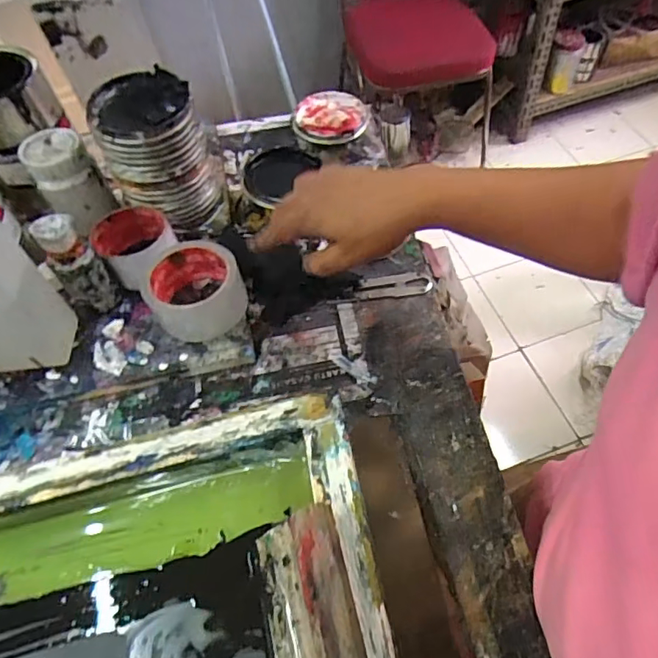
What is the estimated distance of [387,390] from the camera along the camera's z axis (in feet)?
1.688

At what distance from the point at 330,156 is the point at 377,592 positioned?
22.97 inches

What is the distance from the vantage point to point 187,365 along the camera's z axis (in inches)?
21.35

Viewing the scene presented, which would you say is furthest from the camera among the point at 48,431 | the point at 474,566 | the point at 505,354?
the point at 505,354

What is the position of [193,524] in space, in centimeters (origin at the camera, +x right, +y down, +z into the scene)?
(-10.5, 15.8, 42.2)

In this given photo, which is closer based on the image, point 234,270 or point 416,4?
point 234,270

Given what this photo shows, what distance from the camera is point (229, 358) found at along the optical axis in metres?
0.542

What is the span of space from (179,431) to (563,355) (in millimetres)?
1311

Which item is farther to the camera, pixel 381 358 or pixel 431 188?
pixel 381 358

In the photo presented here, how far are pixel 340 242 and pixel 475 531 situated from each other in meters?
0.272

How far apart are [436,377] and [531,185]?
19.9 cm

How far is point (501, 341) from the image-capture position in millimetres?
1483

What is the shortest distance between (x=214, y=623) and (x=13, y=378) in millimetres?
328

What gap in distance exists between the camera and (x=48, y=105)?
632mm

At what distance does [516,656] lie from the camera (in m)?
0.364

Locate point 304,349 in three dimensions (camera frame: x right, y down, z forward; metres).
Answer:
(-0.022, 0.024, 0.555)

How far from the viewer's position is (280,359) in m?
0.550

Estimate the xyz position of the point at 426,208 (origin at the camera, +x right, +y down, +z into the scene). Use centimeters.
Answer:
(8.2, -9.6, 42.6)

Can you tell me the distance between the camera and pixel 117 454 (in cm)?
42.8

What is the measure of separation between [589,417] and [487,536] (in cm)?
105.1

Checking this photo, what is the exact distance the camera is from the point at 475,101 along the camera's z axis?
1.981 m

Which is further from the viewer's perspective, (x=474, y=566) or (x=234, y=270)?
(x=234, y=270)

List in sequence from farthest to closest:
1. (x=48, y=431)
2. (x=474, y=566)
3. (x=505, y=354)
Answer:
(x=505, y=354), (x=48, y=431), (x=474, y=566)
